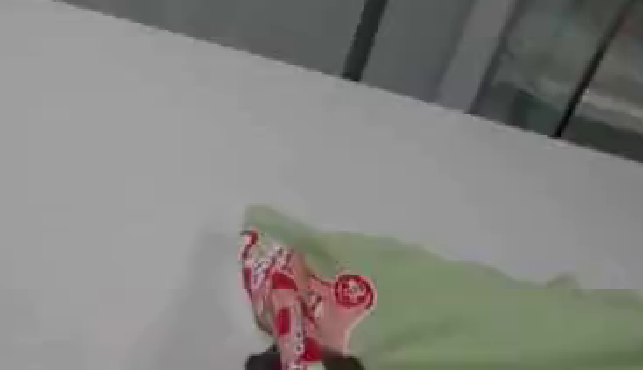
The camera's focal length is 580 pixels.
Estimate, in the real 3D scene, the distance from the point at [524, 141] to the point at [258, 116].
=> Approx. 31.2 cm.
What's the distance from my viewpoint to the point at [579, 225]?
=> Approx. 47.1 cm.
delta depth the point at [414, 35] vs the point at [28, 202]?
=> Approx. 160.7 cm.
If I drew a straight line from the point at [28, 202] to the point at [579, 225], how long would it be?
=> Approx. 39.9 cm.
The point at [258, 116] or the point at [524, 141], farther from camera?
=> The point at [524, 141].
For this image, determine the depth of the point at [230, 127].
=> Approx. 42.1 cm.
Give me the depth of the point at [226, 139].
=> Approx. 40.0 cm.
